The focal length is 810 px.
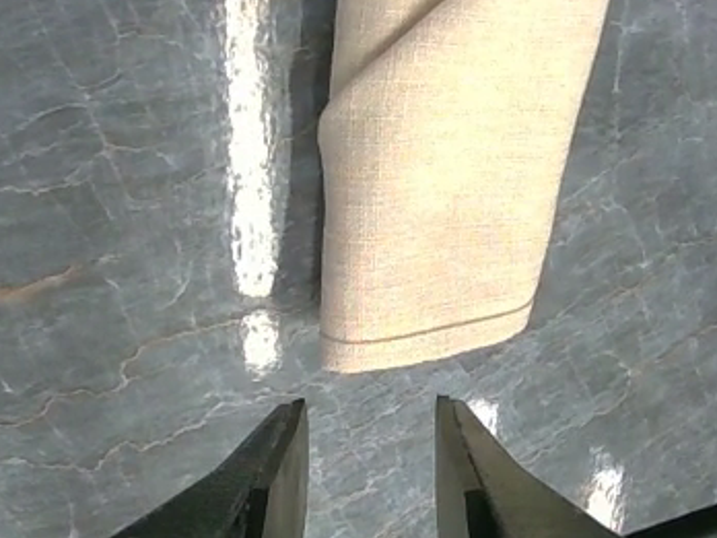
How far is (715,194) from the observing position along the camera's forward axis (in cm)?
32.7

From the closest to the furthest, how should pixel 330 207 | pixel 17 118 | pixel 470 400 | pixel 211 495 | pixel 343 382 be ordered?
pixel 211 495 < pixel 17 118 < pixel 330 207 < pixel 343 382 < pixel 470 400

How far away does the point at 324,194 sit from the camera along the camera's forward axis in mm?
256

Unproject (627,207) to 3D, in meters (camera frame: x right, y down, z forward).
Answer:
(0.104, -0.024, 0.310)

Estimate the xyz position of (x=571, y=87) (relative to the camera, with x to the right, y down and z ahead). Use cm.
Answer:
(6.5, -5.5, 24.6)

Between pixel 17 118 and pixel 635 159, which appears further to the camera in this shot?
pixel 635 159

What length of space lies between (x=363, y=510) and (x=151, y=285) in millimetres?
133

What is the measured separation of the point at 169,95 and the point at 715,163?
8.53 inches

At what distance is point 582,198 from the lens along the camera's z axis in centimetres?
30.0

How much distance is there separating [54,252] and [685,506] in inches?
13.38

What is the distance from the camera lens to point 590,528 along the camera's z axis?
88 mm

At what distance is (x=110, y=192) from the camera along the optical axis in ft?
0.749

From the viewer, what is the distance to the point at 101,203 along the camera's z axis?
0.229m

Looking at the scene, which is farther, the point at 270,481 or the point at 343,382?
the point at 343,382

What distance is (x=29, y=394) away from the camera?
0.793 ft

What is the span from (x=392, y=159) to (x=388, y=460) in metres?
0.133

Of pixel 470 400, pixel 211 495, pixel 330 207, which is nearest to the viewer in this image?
pixel 211 495

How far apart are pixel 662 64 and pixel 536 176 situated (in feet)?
0.251

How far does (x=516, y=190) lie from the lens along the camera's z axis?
25.4 centimetres

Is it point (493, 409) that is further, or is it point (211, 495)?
point (493, 409)

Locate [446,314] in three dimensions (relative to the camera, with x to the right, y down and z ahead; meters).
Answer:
(0.028, 0.015, 0.257)

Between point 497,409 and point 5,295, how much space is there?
0.190 metres

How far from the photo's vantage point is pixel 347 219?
0.236m
